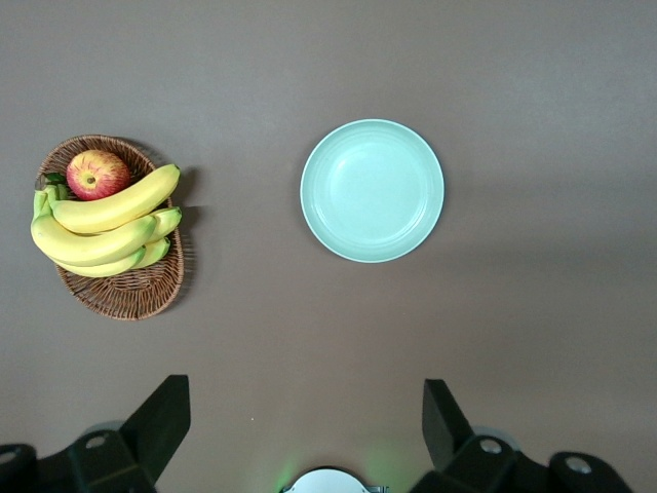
Say whether the pale mint plate @ (371,189) is located less than 10 inches from the camera that shot this. Format: JSON
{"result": false}
Camera distance of the brown wicker basket @ (122,301), in inches? Format: JSON
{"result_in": 24.8}
Verify: the spot at (55,369) has smaller depth from the camera than the spot at (106,140). Format: JSON
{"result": false}
Nearer to camera: the spot at (357,140), or the spot at (356,364)? Format: JSON
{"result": "spot at (357,140)"}
